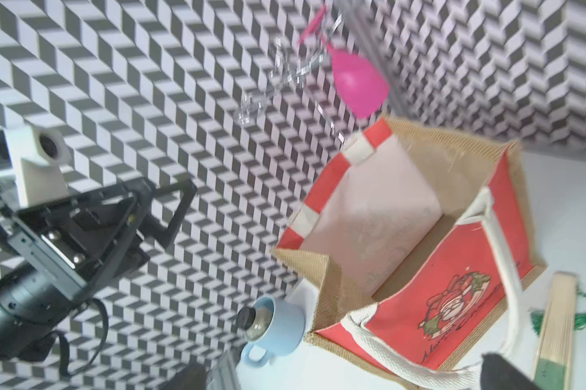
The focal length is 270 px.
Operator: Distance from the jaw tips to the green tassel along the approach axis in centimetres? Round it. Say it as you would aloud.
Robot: Seventeen centimetres.
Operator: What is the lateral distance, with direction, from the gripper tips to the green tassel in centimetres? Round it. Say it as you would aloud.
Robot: Right thirty-two centimetres.
